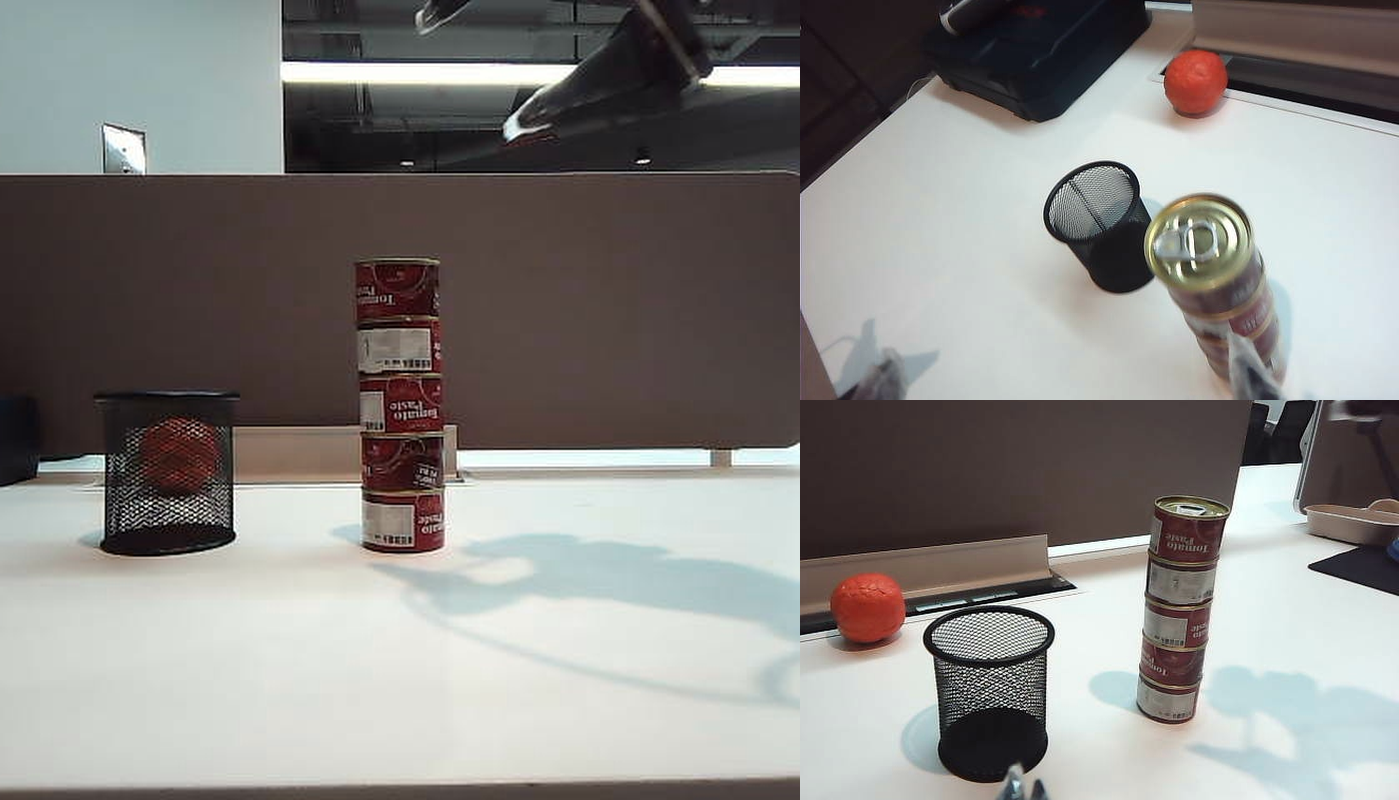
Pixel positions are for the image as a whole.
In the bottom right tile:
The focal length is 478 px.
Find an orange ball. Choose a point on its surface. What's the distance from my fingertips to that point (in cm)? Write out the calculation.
Where the fingertips would meet: at (1022, 799), depth ≈ 9.5 cm
Orange ball: at (867, 608), depth ≈ 48.2 cm
Forward = object depth - fingertip depth = 48.2 - 9.5 = 38.7 cm
Right of the fingertips ≈ -19.3 cm
Down from the fingertips ≈ -3.6 cm
Distance = √(forward² + right² + down²) = √(38.7² + (-19.3)² + (-3.6)²) = 43.4 cm
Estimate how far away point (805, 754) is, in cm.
36.0
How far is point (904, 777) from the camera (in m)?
0.341
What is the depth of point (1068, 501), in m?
0.763
